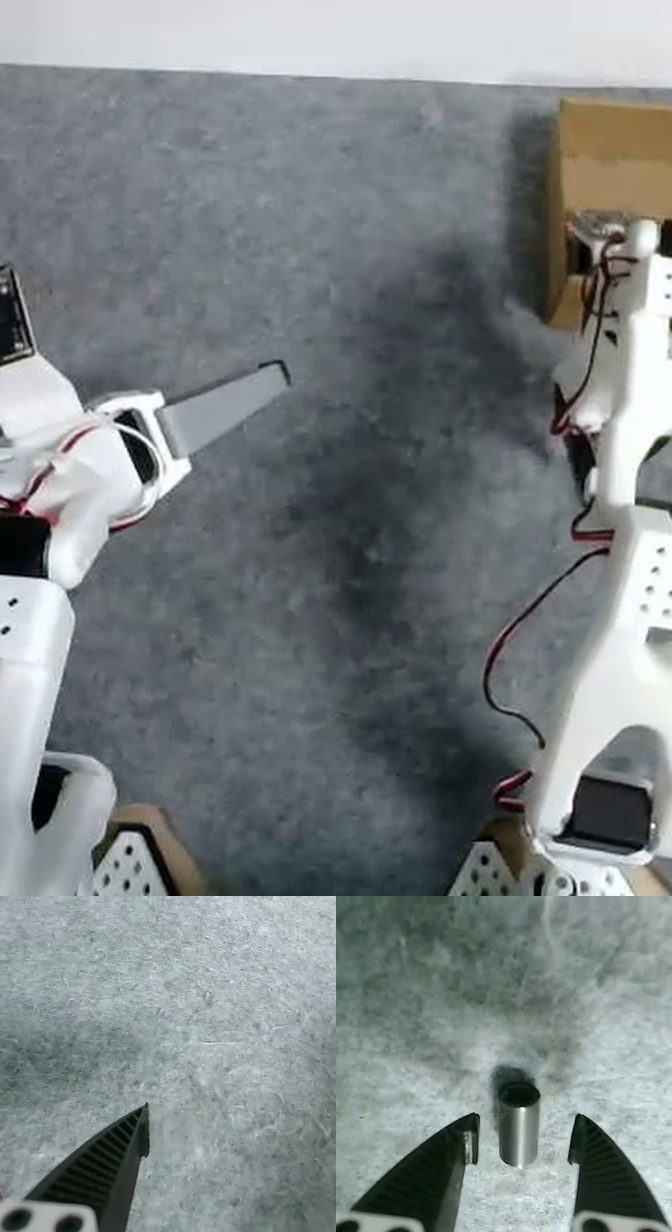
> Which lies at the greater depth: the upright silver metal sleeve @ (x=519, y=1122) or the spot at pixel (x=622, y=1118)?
The spot at pixel (x=622, y=1118)
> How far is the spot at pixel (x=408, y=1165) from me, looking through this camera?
Approx. 10 cm
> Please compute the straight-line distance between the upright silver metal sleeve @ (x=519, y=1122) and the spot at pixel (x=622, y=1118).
Approx. 6 cm
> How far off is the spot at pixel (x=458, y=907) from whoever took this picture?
Approx. 11 cm
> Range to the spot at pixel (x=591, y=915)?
Approx. 11 cm
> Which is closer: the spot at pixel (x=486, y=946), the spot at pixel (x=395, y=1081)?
The spot at pixel (x=486, y=946)
